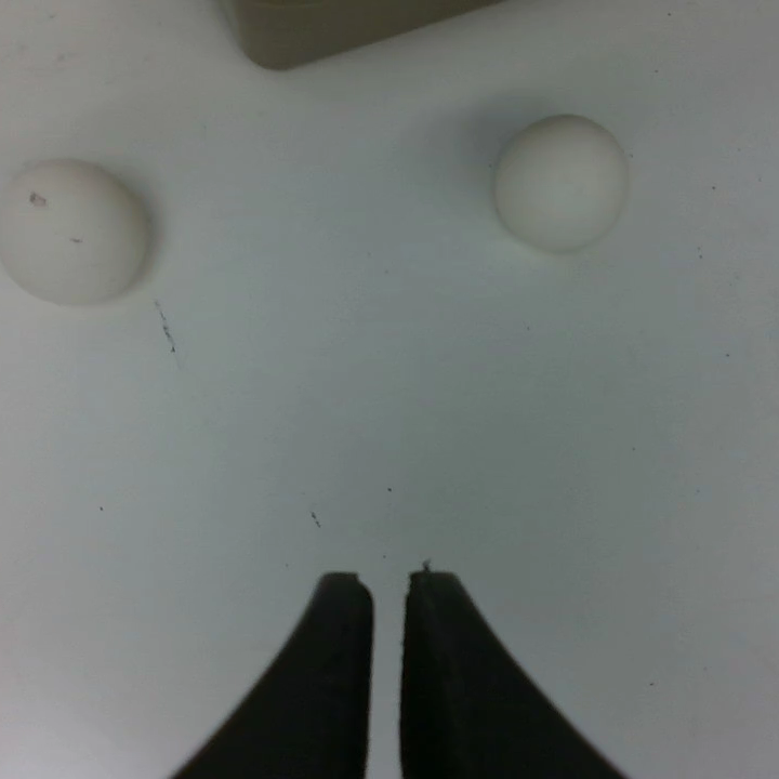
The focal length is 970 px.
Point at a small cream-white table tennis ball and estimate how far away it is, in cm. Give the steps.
Location: (560, 171)
Opposite edges: (531, 243), (592, 121)
Apparent span = √((592 − 531)² + (243 − 121)²) = 136 px
Real span ≈ 3.9 cm
Depth = focal length × real span / apparent span = 970 × 3.9 / 136 = 27.8 cm
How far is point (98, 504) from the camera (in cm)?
27.7
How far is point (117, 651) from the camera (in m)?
0.268
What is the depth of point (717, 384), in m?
0.317
